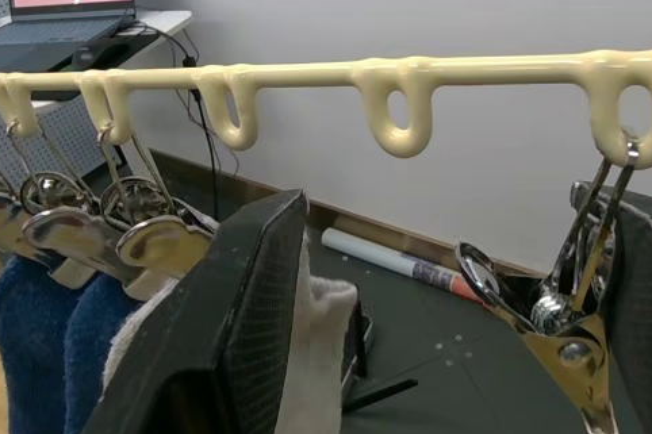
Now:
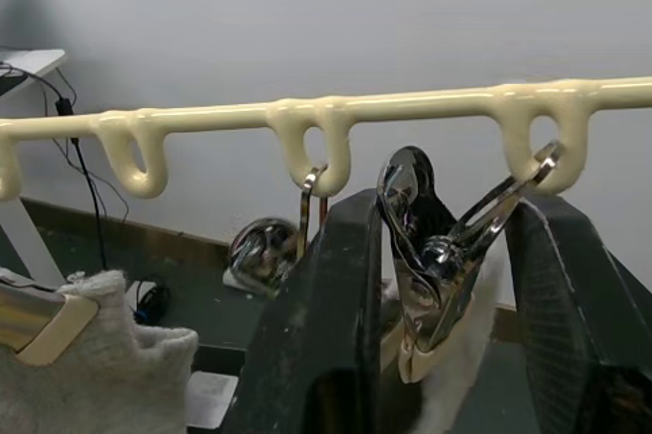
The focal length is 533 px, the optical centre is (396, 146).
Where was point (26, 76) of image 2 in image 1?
[158, 35]
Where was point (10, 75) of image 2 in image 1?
[145, 33]
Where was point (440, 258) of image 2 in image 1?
moved
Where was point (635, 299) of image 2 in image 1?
on the gripper
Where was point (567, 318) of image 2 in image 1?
on the gripper
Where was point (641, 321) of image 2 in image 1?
on the gripper
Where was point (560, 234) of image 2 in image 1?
on the gripper
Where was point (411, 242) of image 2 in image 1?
on the gripper
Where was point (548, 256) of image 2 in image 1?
on the gripper
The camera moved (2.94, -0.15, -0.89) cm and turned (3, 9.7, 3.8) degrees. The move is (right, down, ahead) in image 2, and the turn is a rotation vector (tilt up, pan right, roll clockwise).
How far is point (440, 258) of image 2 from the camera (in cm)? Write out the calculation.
In image 1: it moved, so can't triangulate
Depth by eye ≈ 9.8 cm
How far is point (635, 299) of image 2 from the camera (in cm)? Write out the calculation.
In image 1: it moves with the camera, so can't triangulate
Depth by eye ≈ 6.8 cm
